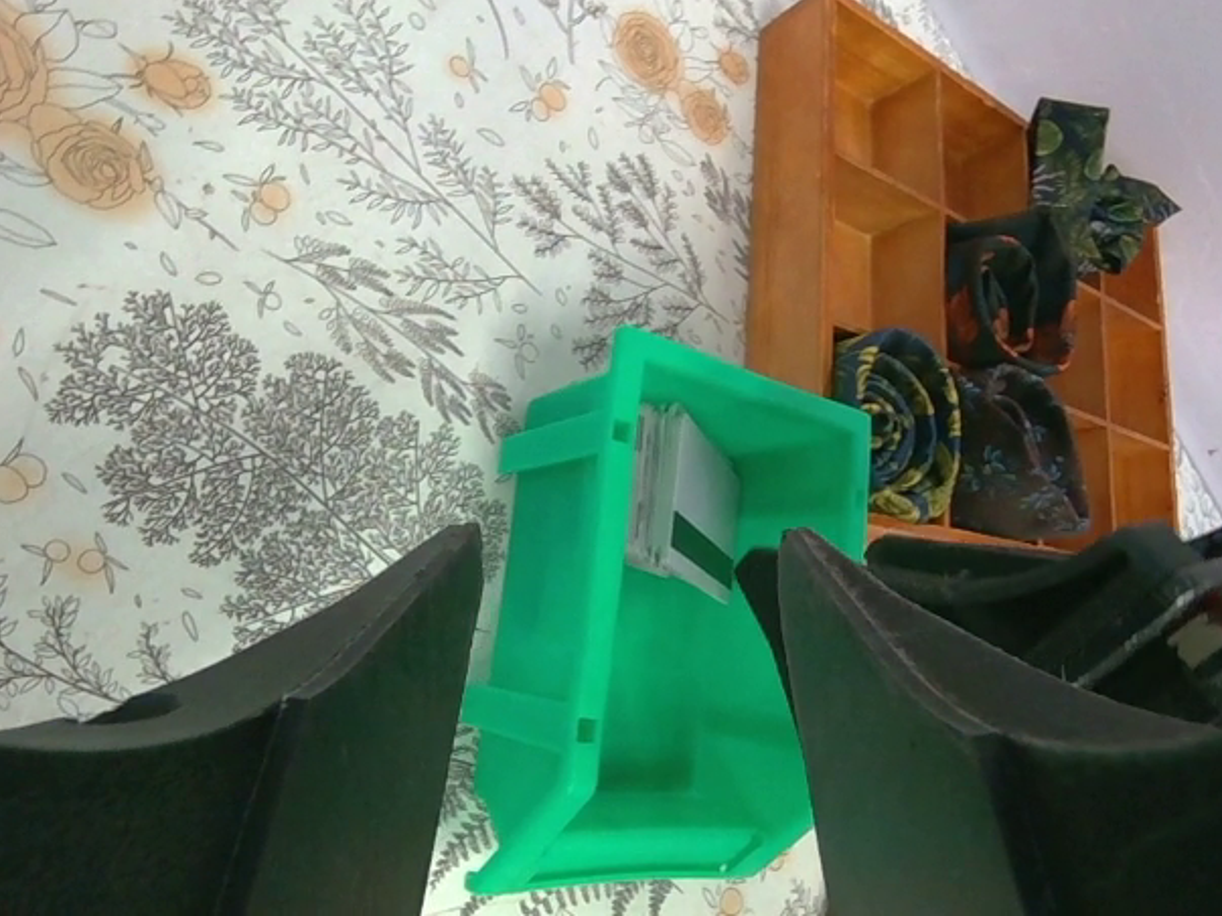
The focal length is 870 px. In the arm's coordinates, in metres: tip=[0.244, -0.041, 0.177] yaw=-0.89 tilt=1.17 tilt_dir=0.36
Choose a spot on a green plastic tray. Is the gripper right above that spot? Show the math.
Green plastic tray: at (637, 783)
Spot straight below the gripper: (326, 576)
Gap right in the image ≈ 0.127 m
Gap up in the image ≈ -0.078 m
Image right, in the arm's axes = (cos(yaw), sin(yaw)) = (cos(-0.89), sin(-0.89)) = (0.629, -0.777)
Image up, in the arm's axes = (-sin(yaw), cos(yaw)) = (0.777, 0.629)
Move = gap right × image right + gap up × image up = 0.127 × (0.629, -0.777) + (-0.078) × (0.777, 0.629) = (0.019, -0.148) m
New position = tip + move = (0.244, -0.041) + (0.019, -0.148) = (0.263, -0.189) m
Length of the move = √(0.019² + (-0.148)²) = 0.149 m
Lined up (within 0.02 m)? 0.149 ≥ 0.02, so no
